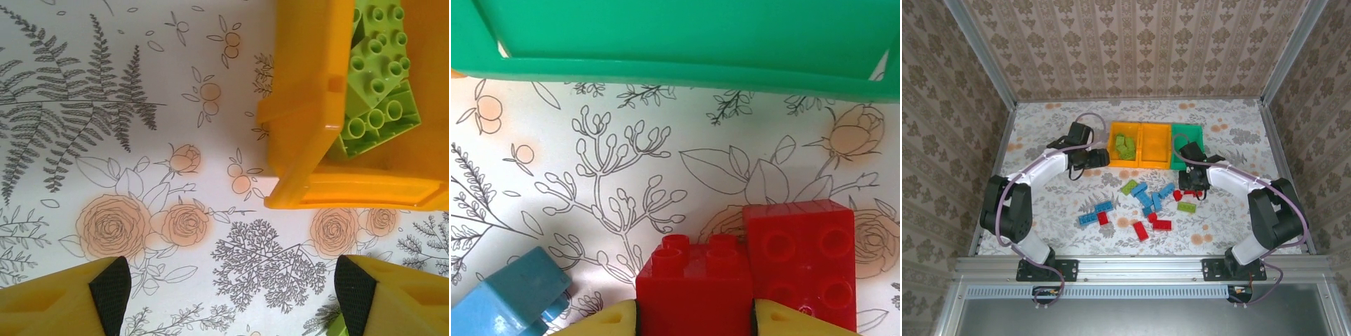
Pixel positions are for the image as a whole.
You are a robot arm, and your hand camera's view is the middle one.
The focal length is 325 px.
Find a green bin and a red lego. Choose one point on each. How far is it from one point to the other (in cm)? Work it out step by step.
Green bin: at (697, 37), depth ≈ 7.3 cm
Red lego: at (692, 310), depth ≈ 8.6 cm
Gap in the image plane ≈ 6.6 cm
Depth gap = 8.6 − 7.3 = 1.3 cm
Total distance = √(gap in the image plane² + depth gap²) = √(6.6² + 1.3²) = 6.7 cm
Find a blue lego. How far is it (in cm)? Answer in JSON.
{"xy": [490, 319], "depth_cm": 9.4}
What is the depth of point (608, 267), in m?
0.122
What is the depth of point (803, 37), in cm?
7.2
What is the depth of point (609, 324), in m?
0.076
